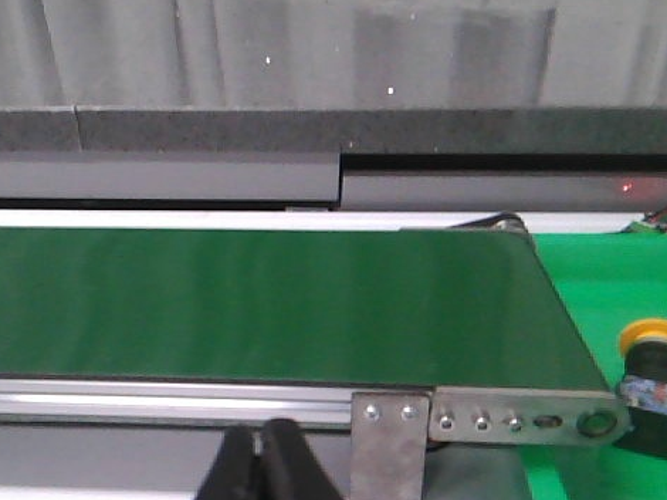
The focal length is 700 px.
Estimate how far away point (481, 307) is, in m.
0.356
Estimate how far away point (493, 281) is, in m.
0.378
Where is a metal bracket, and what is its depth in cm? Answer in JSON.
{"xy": [390, 422], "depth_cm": 30.8}
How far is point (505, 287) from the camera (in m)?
0.373
